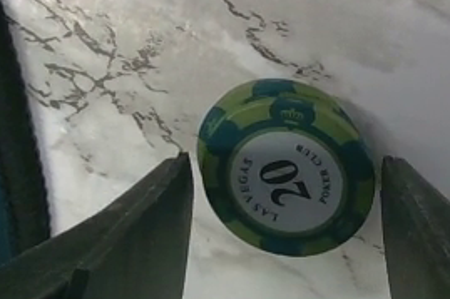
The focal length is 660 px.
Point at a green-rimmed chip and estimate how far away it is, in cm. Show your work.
Pixel: (290, 176)
Edge pixels: (201, 168), (373, 173)
Span in the image = √((373 − 201)² + (173 − 168)²) = 172 px
Real span ≈ 3.9 cm
Distance = focal length × real span / span in the image = 660 × 3.9 / 172 = 15.0 cm
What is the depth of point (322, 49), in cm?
14.6
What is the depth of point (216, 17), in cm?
14.8
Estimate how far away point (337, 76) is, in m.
0.148
